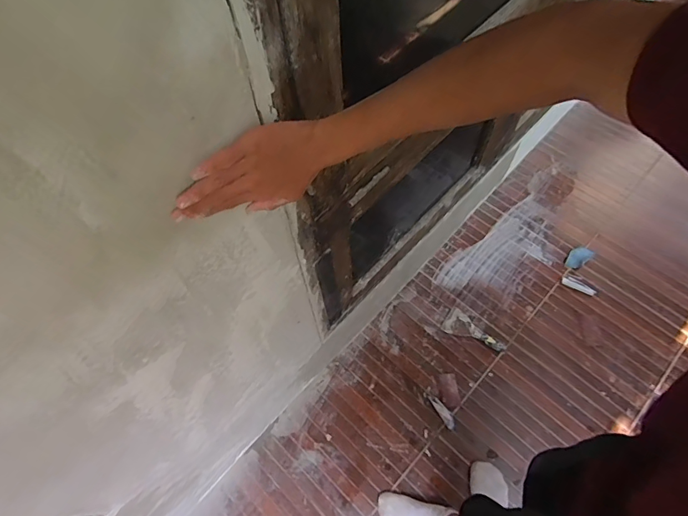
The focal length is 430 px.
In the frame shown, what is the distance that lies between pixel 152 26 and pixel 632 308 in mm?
1607

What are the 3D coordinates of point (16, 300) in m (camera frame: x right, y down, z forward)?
(-0.291, 0.038, 0.359)

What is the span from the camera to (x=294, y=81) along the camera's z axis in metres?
0.46

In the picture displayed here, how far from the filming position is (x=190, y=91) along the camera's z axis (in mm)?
361

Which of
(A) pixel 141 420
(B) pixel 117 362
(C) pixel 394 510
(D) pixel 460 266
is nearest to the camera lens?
(B) pixel 117 362

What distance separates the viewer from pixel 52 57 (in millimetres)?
266

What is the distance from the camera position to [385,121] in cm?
39.7

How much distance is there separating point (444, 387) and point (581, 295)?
56.8cm

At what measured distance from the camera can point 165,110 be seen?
13.96 inches

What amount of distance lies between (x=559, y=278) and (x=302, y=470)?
1058 mm

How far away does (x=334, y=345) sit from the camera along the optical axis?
141.4cm

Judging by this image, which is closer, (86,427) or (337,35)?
(337,35)

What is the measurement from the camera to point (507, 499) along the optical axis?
121.2 cm

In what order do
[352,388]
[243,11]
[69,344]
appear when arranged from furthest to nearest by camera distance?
[352,388], [69,344], [243,11]

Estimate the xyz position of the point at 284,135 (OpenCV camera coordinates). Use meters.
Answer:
(-0.060, -0.122, 0.423)

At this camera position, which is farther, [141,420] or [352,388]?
[352,388]

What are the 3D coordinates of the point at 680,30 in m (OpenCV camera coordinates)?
(0.192, -0.130, 0.258)

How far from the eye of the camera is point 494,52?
13.21 inches

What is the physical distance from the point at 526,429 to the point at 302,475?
0.68 m

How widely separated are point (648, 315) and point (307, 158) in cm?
145.2

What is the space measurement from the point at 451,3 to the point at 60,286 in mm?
2327

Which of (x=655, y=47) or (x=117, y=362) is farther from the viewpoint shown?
(x=117, y=362)

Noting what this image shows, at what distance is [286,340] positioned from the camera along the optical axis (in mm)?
996
